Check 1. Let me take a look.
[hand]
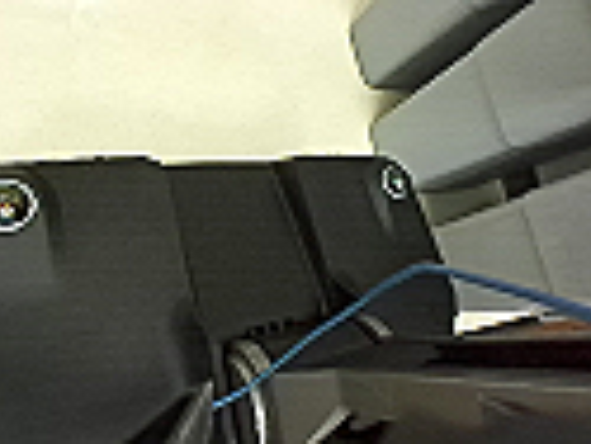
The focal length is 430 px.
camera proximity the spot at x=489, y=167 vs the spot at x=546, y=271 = spot at x=546, y=271
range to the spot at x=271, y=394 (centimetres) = 37.5
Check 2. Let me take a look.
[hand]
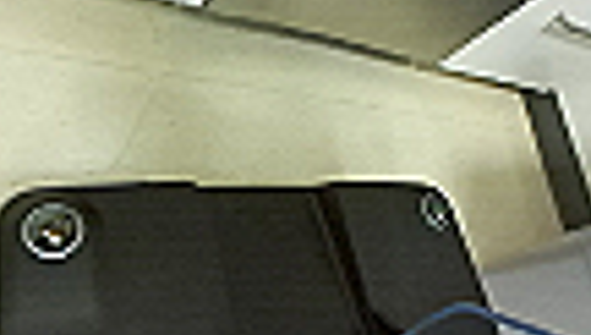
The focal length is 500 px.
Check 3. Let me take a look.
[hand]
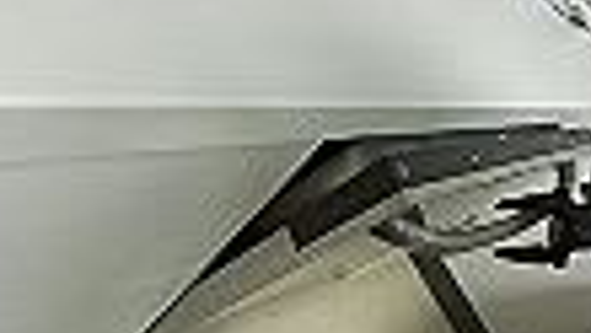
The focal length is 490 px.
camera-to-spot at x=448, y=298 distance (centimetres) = 162.8
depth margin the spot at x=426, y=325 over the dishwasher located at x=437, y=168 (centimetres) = 114.1
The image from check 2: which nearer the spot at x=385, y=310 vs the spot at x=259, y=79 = spot at x=385, y=310
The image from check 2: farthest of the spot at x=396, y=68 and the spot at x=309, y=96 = spot at x=396, y=68
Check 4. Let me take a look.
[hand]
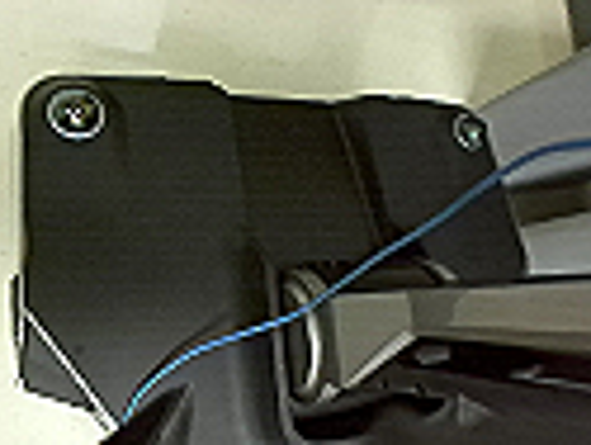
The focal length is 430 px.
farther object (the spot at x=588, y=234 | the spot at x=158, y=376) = spot at x=588, y=234
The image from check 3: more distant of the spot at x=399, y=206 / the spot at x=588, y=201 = spot at x=588, y=201
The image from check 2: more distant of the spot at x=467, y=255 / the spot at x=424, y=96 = spot at x=424, y=96
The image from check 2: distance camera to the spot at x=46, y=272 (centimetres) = 49.3
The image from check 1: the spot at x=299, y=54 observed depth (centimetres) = 107.3
